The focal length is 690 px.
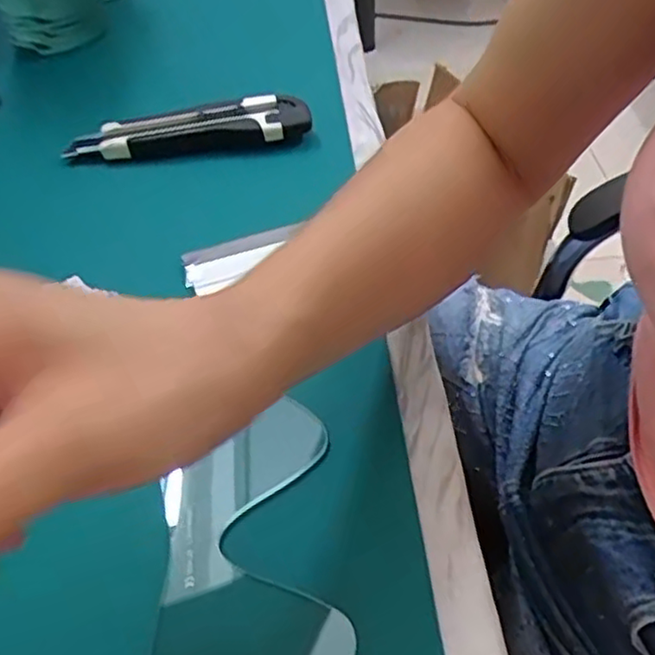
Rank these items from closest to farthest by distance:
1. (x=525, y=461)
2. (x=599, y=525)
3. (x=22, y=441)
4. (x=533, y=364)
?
(x=22, y=441) → (x=599, y=525) → (x=525, y=461) → (x=533, y=364)

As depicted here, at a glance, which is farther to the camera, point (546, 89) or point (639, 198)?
point (546, 89)

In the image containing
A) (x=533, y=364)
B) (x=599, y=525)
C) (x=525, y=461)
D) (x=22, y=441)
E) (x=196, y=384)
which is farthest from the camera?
(x=533, y=364)

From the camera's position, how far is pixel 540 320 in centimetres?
53.4

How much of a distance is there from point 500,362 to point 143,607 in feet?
1.10

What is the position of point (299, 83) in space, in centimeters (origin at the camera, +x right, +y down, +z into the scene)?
(-4.7, -40.9, 115.7)

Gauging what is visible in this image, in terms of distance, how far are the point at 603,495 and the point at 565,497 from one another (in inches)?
0.93

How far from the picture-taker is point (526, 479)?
442mm

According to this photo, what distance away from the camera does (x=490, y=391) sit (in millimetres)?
514

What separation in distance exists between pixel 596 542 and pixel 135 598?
23.3 centimetres

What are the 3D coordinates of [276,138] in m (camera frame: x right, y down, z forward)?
(-0.035, -0.130, 0.475)

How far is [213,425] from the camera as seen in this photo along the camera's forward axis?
0.18 metres

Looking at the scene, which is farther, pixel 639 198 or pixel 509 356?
pixel 509 356

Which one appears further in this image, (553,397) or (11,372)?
(553,397)

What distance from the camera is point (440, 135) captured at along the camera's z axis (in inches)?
11.91

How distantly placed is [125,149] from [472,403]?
0.31 m

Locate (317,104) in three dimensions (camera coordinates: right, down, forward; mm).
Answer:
(-18, -403, 1252)

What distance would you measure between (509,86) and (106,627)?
27.6 centimetres

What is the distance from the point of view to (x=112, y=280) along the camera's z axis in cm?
63.5

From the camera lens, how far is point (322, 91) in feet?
4.05

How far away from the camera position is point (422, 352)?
353mm

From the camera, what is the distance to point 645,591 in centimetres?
33.3

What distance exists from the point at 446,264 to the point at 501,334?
0.23 m
